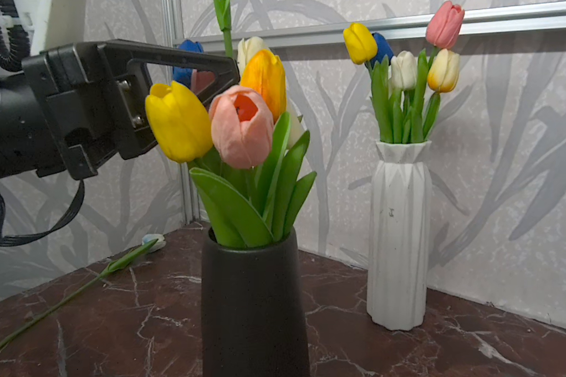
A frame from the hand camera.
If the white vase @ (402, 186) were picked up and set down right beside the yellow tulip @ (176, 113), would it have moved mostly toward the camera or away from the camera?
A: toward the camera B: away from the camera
A
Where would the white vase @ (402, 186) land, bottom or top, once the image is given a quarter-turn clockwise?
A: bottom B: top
A
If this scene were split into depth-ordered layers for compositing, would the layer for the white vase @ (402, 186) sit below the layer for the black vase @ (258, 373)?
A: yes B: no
A
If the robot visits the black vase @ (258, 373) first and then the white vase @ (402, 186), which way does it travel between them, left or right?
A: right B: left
A
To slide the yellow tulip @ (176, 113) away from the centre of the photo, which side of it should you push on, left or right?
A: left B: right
B
